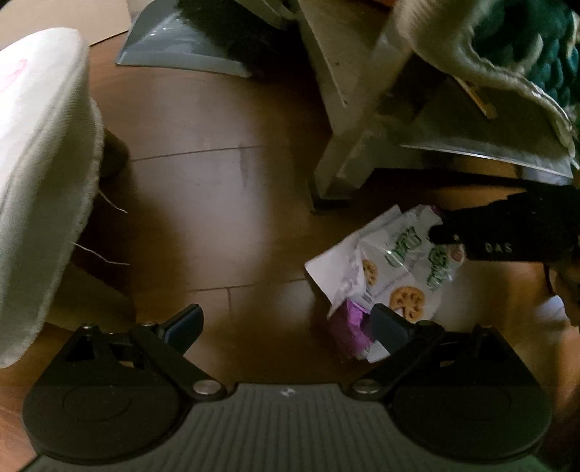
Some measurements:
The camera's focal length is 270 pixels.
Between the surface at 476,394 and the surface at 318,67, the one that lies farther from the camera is the surface at 318,67.
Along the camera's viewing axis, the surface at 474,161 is 20.2 centimeters out.
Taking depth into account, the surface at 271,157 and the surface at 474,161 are 20.6 centimeters apart.
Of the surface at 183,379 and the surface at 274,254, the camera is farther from the surface at 274,254.
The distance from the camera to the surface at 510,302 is 27.4 centimeters.
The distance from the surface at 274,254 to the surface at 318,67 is 17.9 centimeters.
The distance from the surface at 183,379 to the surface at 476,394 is 7.6 centimeters.
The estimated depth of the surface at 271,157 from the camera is 27.8 centimeters.
